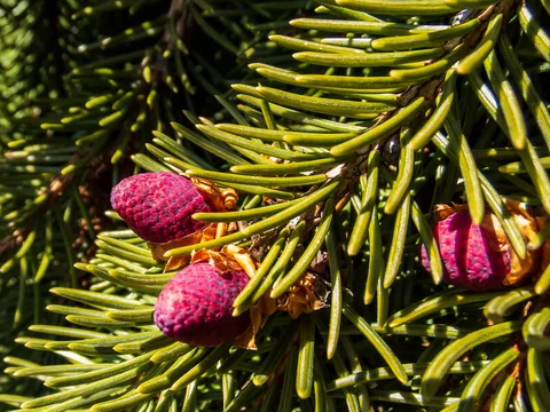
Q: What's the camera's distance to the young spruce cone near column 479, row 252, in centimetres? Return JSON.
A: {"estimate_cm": 14.6}
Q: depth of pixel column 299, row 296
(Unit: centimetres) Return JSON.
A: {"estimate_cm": 15.9}
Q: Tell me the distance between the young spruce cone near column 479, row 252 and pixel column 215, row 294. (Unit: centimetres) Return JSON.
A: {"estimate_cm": 3.7}
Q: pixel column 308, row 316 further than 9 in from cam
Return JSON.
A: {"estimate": false}
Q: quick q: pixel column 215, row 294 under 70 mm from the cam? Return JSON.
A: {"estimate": false}
